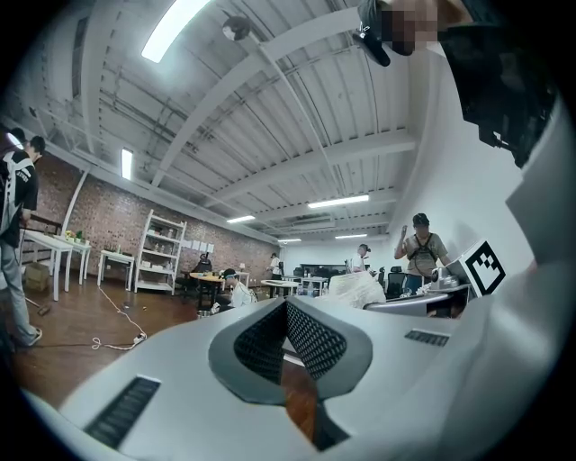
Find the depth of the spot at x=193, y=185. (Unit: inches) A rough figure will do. Approximately 127 in
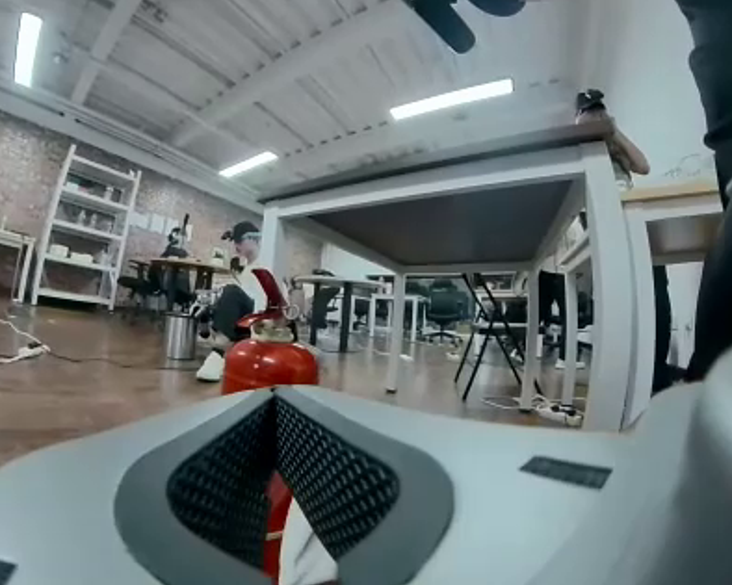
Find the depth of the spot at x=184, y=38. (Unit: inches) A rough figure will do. Approximately 65 in
